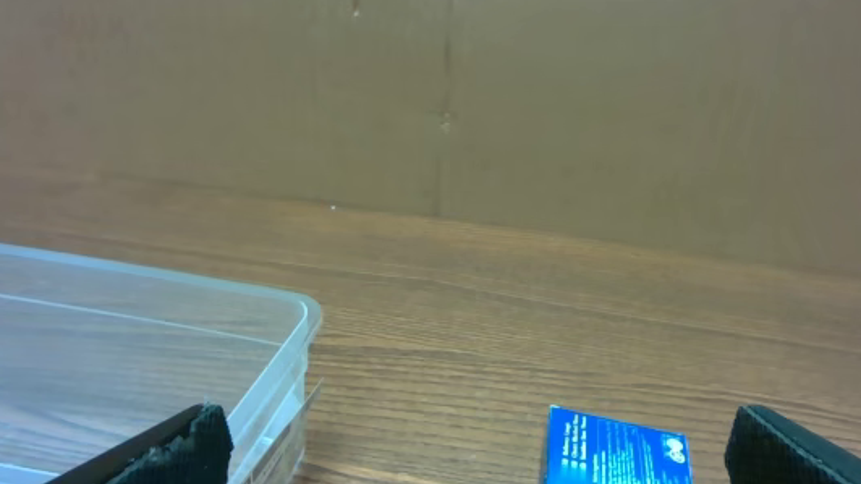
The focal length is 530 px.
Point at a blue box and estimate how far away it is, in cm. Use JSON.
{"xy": [617, 463], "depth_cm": 28.8}
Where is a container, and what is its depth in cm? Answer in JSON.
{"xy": [104, 342], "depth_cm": 31.9}
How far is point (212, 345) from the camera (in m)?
0.30
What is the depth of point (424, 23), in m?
0.54
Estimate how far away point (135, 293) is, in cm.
29.8
